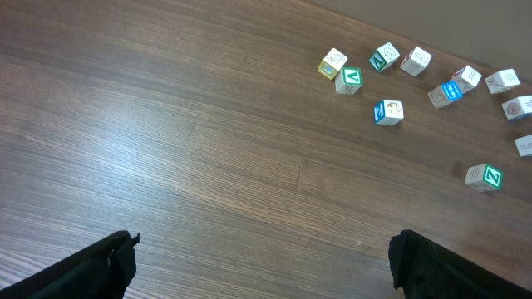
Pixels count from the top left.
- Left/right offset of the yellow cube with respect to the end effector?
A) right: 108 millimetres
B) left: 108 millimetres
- A
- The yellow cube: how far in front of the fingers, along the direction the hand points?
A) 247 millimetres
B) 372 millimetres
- B
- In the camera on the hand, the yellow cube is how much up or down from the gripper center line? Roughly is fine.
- Up: 15 millimetres.
